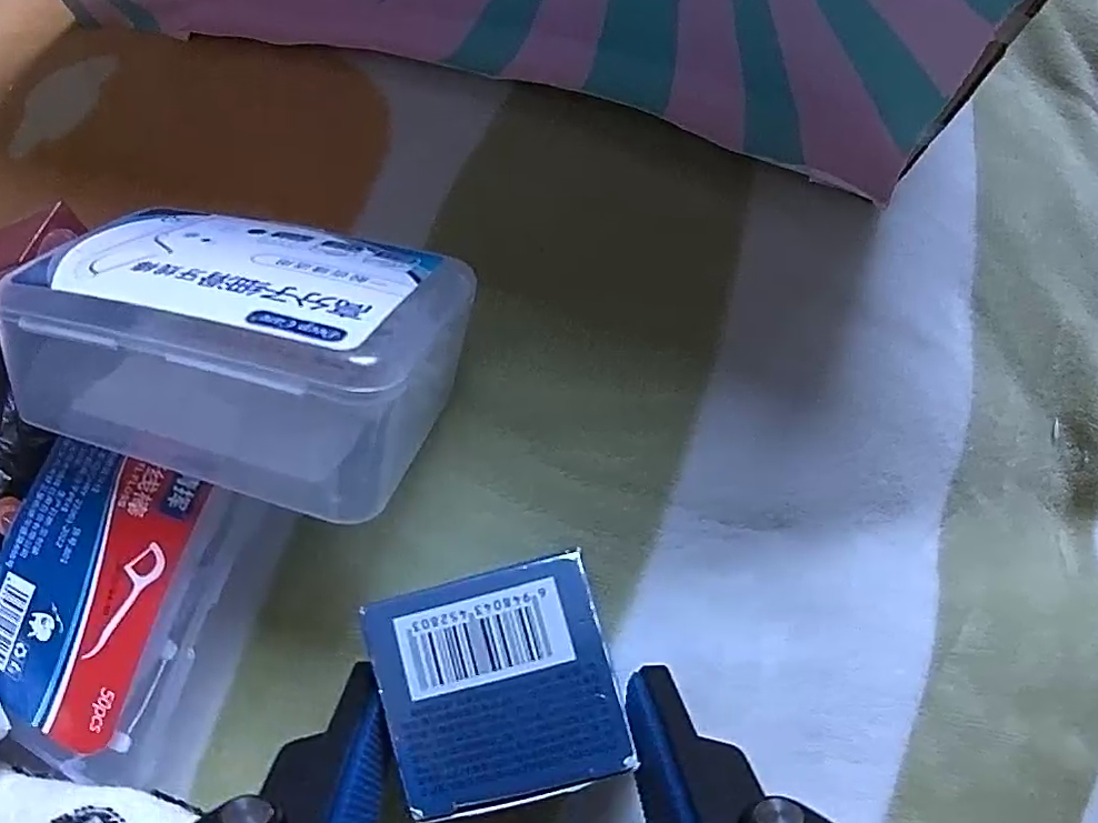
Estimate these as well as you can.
Question: Is the white spotted cloth farther from the camera than the flowered blanket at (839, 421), or is it the other way around? Reply in plain English.
Answer: Measured from the camera, the farther of the white spotted cloth and the flowered blanket is the flowered blanket.

Question: what depth is the flat red-and-blue floss pack at
Give it in mm. Reply in plain English.
Answer: The flat red-and-blue floss pack has a depth from the camera of 112 millimetres.

Question: What depth does the camera see the small blue box at? Give it in mm. Reply in plain English.
Answer: From where the picture was taken, the small blue box is about 104 millimetres away.

Question: how far apart the flat red-and-blue floss pack at (95, 599) and the flowered blanket
Give it in mm. Reply in plain English.
Answer: The estimated distance from the flowered blanket to the flat red-and-blue floss pack is 162 millimetres.

Question: Tell me how wide the small blue box is. Give it in mm. Reply in plain English.
Answer: From the image, the width of the small blue box is estimated at 36 millimetres.

